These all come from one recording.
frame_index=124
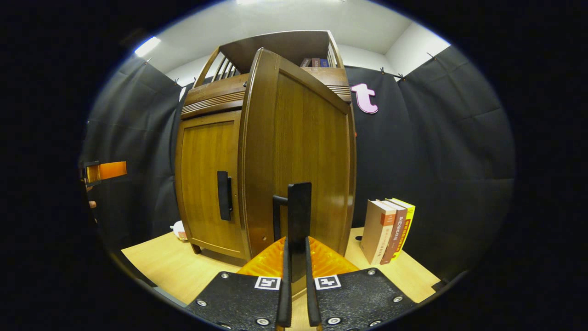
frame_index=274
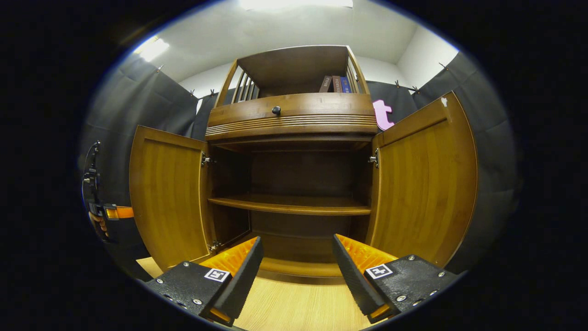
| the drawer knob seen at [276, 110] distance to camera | 410 millimeters |
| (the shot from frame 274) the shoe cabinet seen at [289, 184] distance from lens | 836 millimeters |
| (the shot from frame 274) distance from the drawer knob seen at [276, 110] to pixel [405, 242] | 507 millimeters |
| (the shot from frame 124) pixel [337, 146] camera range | 317 millimeters |
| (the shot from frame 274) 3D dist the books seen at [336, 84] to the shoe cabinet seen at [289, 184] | 696 millimeters |
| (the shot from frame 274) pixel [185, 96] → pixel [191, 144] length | 1237 millimeters |
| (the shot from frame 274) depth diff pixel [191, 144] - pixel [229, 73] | -169 millimeters |
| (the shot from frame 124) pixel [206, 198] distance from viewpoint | 412 millimeters |
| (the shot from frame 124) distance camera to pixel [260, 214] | 142 millimeters |
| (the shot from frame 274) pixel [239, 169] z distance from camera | 735 millimeters |
